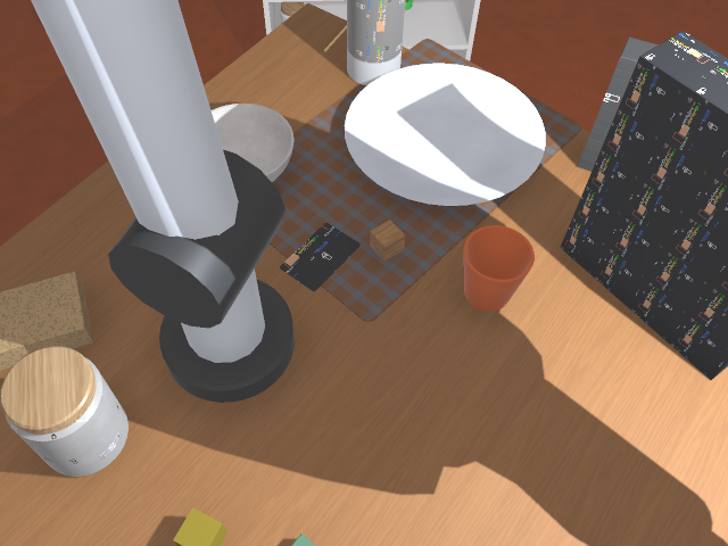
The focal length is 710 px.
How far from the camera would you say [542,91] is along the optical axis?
90.13 inches

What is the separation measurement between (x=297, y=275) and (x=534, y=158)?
13.06 inches

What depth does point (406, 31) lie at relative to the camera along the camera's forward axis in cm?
215.1

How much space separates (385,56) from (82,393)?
595 millimetres

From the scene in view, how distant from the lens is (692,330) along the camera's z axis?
73.4 centimetres

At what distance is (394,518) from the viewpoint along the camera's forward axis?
0.662m

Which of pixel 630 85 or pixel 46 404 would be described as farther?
pixel 630 85

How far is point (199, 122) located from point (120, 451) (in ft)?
1.201

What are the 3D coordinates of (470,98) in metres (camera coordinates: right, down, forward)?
(0.144, -0.237, 0.971)

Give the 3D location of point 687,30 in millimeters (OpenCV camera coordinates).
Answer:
(1101, -828, 2473)

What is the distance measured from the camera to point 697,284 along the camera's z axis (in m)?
0.696

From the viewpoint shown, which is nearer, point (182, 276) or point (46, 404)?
point (182, 276)

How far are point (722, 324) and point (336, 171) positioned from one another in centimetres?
46.7

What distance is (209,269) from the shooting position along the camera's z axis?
1.790ft

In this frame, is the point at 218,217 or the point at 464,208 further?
the point at 464,208

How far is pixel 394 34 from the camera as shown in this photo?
3.064 ft

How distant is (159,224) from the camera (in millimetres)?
530

